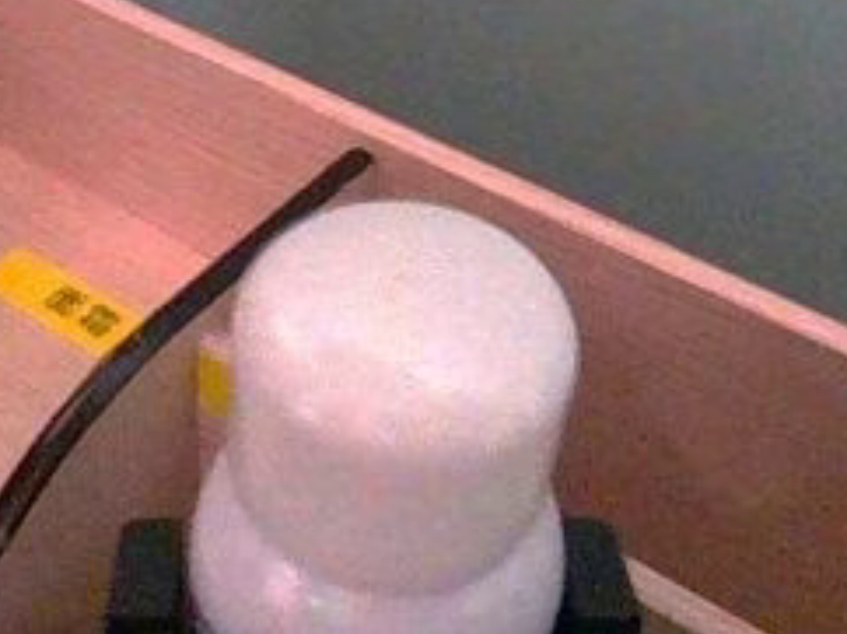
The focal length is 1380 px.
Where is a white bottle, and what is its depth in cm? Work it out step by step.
Position in the image: (376, 523)
Edges: (195, 520), (558, 547)
Apparent size = sqrt((558 - 195)^2 + (547 - 520)^2) = 364 px
Actual size: about 3.8 cm
Depth = focal length * actual size / apparent size = 1380 * 3.8 / 364 = 14.4 cm
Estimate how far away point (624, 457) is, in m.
0.254
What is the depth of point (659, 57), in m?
0.325
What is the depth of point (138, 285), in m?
0.296
